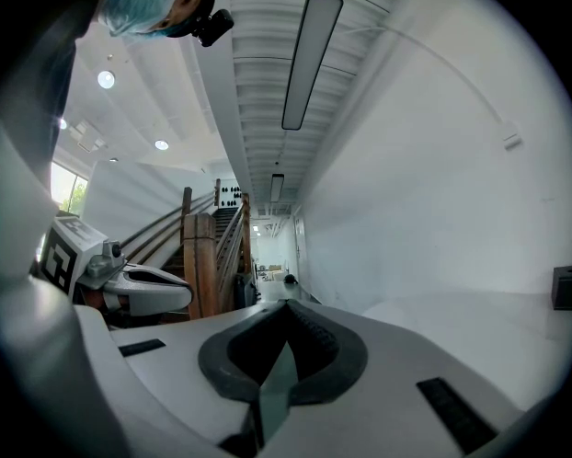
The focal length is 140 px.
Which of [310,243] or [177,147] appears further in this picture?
[177,147]

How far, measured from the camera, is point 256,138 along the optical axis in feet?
5.845

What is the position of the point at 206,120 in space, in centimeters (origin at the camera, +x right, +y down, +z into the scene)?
(-222.0, -303.5, 301.2)

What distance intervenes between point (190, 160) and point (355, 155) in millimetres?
5834

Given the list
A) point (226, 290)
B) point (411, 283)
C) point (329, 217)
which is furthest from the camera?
point (329, 217)

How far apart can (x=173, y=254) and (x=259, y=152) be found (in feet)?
7.969

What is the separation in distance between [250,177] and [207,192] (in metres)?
2.520

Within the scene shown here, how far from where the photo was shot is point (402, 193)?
2.422 feet

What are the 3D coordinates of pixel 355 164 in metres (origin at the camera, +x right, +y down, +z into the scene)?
(0.674, -0.634, 1.202)

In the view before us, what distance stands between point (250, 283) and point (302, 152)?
2.424m

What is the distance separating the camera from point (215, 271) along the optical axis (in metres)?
0.814

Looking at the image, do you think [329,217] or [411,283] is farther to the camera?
[329,217]

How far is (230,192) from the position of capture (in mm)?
6402

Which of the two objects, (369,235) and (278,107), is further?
(278,107)

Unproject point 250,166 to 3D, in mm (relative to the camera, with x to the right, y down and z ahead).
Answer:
(-658, -1176, 2422)

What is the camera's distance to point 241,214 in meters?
2.623

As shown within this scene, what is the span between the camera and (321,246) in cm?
221.5

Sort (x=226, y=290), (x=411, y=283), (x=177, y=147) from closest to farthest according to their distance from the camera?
(x=411, y=283) → (x=226, y=290) → (x=177, y=147)

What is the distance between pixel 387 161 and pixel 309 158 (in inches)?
67.48

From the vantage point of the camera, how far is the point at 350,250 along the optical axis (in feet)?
4.565

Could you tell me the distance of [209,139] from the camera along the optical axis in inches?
147.13

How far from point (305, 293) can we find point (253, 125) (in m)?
3.558

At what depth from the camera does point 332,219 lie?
5.867ft
